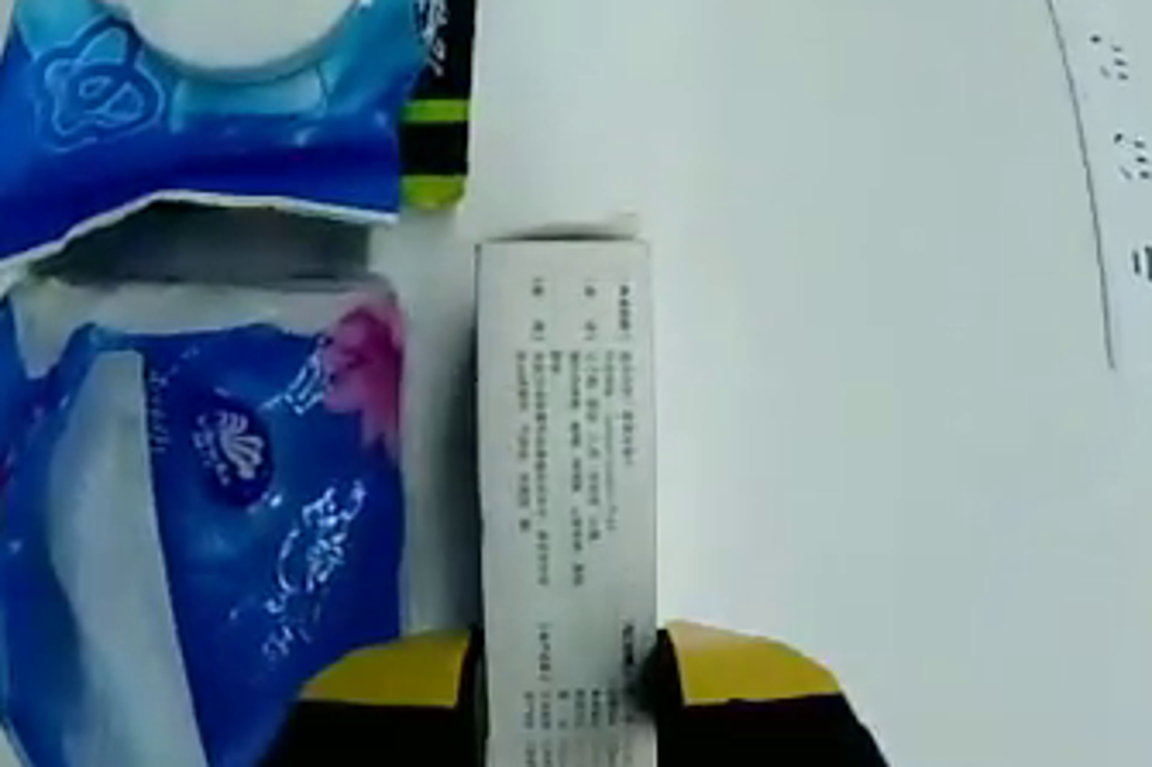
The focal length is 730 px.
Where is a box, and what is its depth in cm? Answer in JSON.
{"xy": [569, 376], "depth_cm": 12.4}
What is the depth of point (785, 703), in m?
0.082
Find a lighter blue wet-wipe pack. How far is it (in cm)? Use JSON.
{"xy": [225, 32], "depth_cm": 12.9}
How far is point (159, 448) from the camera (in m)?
0.102
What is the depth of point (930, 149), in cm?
19.6
